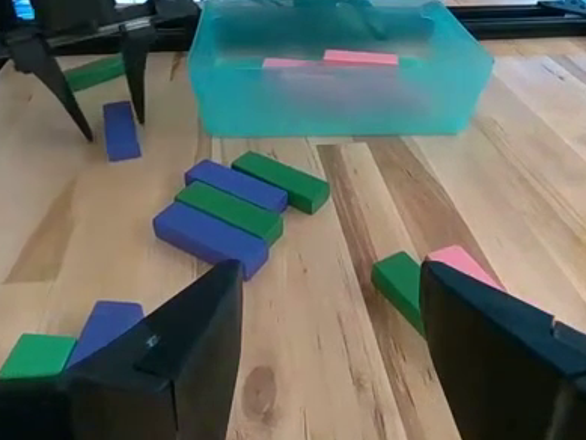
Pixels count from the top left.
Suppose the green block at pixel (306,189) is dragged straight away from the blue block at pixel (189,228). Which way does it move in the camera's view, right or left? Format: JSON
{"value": "right"}
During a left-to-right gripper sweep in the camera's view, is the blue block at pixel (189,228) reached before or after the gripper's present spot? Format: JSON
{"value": "before"}
